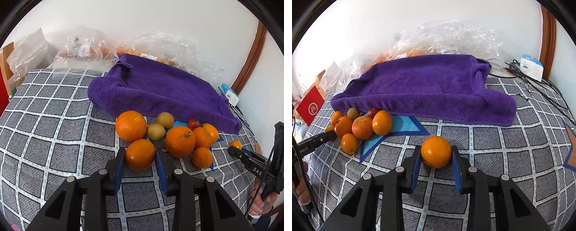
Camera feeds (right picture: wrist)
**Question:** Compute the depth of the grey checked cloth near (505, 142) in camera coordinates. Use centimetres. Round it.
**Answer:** Maybe 12 cm.

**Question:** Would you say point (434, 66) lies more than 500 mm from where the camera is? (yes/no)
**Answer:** No.

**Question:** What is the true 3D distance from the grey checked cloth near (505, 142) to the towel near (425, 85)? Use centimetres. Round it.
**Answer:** roughly 18 cm

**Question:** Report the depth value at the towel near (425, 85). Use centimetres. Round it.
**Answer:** About 22 cm from the camera.

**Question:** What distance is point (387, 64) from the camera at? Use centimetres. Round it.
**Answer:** 30 cm.

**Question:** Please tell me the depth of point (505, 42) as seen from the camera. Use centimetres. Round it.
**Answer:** Estimated at 30 cm.

